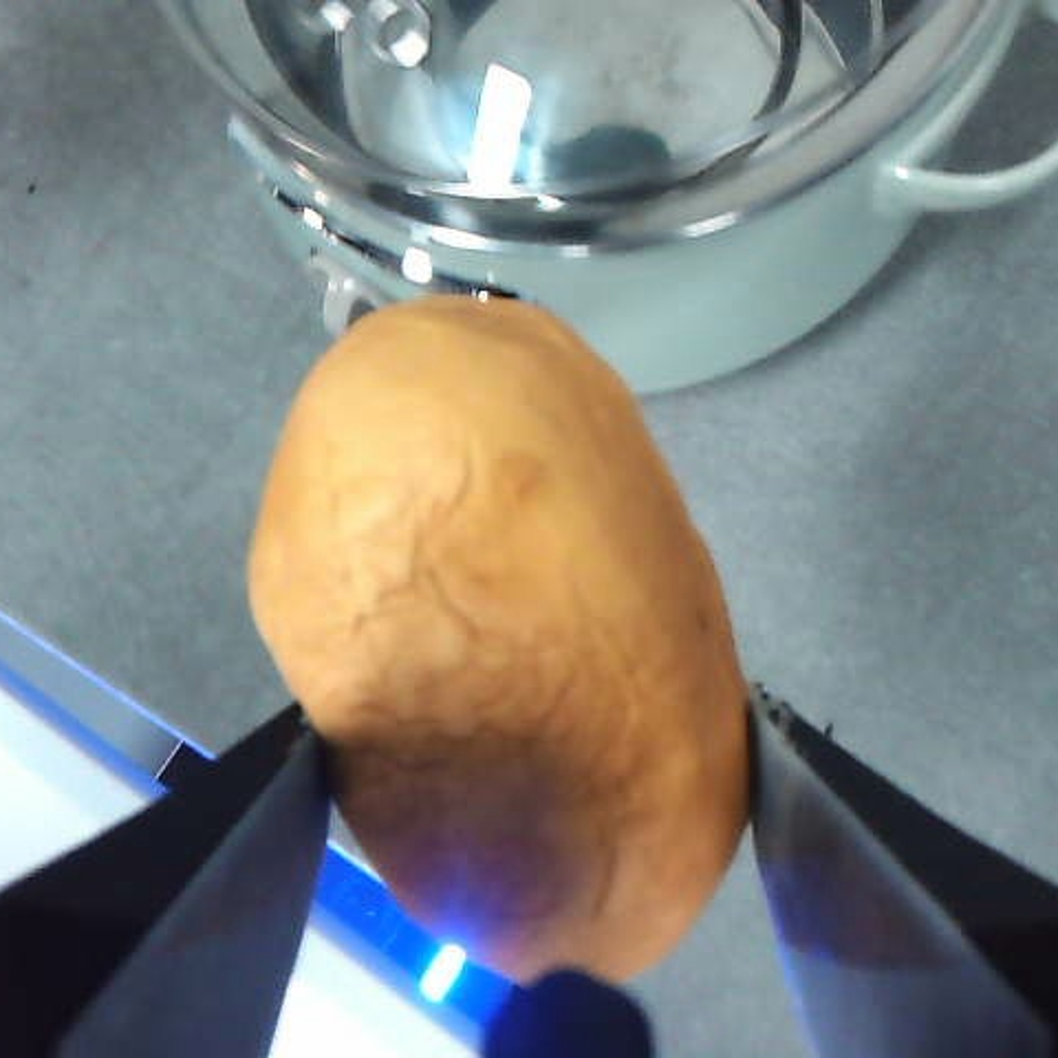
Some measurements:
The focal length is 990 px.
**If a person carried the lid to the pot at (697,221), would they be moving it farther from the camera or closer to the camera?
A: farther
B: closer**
B: closer

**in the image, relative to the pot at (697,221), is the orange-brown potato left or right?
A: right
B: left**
B: left

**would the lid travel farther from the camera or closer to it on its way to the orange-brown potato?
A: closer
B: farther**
A: closer

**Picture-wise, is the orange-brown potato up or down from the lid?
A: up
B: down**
B: down

